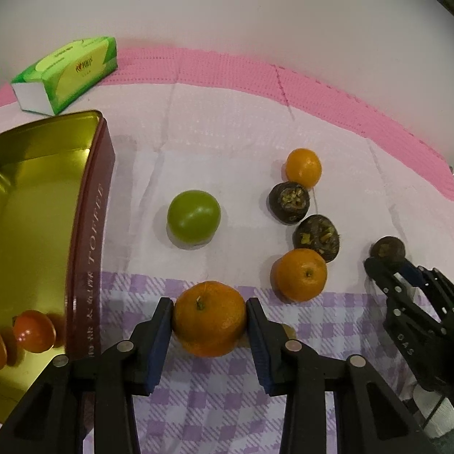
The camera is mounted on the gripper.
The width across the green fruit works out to 0.036 m.
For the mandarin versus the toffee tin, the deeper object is the toffee tin.
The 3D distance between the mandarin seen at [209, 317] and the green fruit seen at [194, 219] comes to 0.066 m.
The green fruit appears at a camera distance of 0.142 m.
